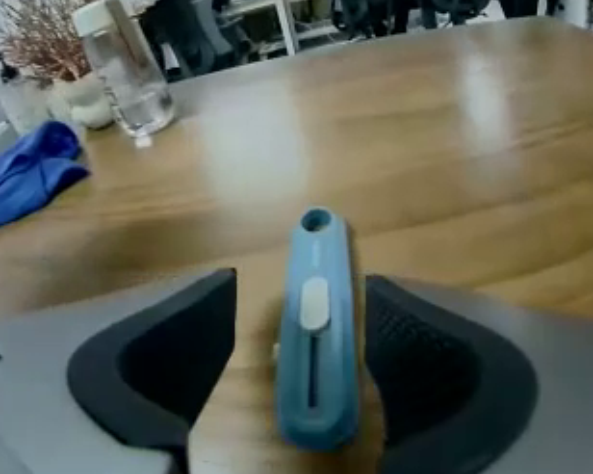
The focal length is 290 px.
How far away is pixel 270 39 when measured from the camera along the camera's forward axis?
239.3cm

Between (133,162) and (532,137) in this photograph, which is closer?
(532,137)

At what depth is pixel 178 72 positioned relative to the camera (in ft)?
4.793

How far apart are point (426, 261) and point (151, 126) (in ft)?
0.992

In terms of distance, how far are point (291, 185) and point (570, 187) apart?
17.3 centimetres

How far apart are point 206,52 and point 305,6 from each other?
2058 mm

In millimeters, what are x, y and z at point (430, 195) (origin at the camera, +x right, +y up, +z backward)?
(77, 20, -158)

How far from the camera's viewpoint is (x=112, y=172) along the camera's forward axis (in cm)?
26.6

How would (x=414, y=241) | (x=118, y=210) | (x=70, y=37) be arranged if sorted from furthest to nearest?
(x=70, y=37) > (x=118, y=210) > (x=414, y=241)

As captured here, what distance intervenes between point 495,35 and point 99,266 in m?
0.513

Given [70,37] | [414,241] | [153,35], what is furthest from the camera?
[153,35]

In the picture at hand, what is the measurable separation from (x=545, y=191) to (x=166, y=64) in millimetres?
1837

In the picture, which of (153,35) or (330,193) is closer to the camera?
(330,193)

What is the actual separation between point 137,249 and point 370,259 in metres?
0.146

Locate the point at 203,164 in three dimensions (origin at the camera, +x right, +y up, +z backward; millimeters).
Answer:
(-80, 58, -237)

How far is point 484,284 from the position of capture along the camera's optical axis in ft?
0.392

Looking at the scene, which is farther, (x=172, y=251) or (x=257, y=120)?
(x=257, y=120)

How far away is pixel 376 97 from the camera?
245mm

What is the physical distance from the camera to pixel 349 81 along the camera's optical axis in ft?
0.925

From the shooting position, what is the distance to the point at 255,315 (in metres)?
0.141

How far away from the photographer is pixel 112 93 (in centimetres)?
25.1

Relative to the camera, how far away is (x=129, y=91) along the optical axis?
0.833 ft

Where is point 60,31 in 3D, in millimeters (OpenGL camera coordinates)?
(-306, 226, -243)
